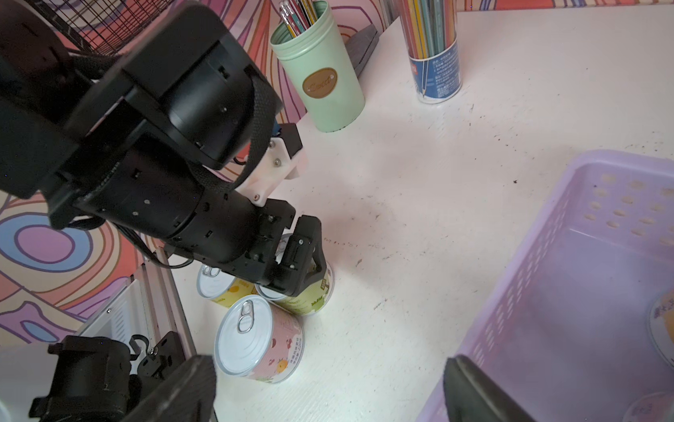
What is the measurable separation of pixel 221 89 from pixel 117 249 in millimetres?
517

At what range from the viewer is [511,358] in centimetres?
22.2

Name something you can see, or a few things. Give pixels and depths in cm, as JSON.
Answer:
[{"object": "pink-label can", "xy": [254, 340], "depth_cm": 26.4}]

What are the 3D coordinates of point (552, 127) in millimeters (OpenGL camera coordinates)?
(254, 91, -321)

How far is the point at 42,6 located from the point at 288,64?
30.3cm

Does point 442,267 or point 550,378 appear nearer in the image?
point 550,378

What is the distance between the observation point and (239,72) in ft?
0.481

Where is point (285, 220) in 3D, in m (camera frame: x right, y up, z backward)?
(-0.044, -0.008, -0.227)

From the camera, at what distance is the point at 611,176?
20.2 centimetres

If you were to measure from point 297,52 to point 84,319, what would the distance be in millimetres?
607

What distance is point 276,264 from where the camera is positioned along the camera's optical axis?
8.86 inches

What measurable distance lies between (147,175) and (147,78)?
48 millimetres

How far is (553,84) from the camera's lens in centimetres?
35.3

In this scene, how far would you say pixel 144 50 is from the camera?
0.425 ft

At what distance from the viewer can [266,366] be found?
258mm

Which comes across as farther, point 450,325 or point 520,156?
point 520,156

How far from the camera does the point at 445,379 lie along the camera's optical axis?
95 millimetres

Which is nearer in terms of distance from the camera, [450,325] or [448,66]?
[450,325]
